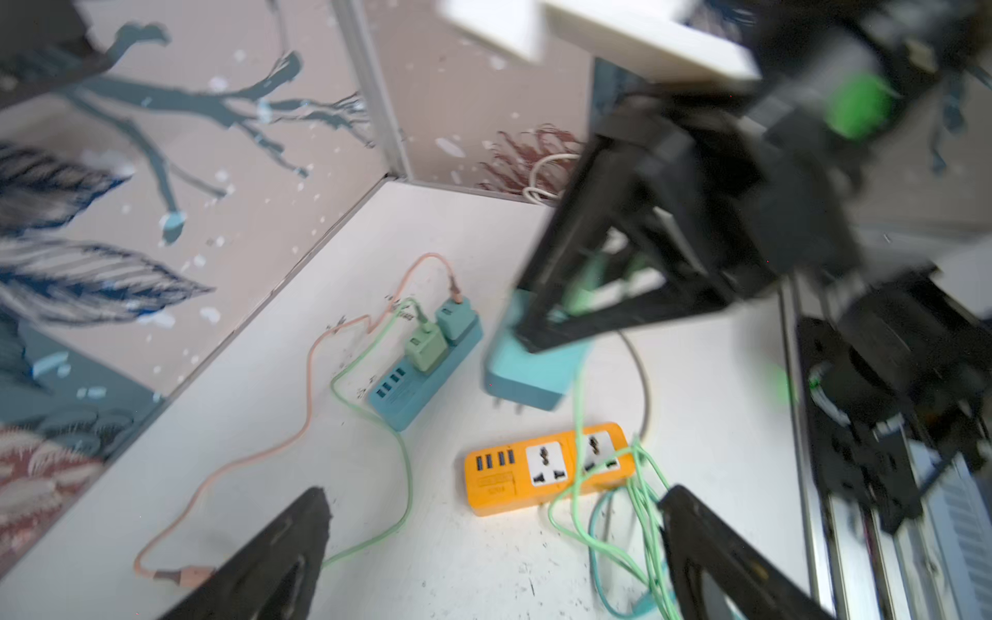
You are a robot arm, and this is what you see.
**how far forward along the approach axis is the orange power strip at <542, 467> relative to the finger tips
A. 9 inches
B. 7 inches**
B

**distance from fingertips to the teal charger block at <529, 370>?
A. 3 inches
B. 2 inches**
A

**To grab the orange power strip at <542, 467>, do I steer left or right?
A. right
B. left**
A

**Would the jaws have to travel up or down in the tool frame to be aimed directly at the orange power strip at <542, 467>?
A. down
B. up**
A

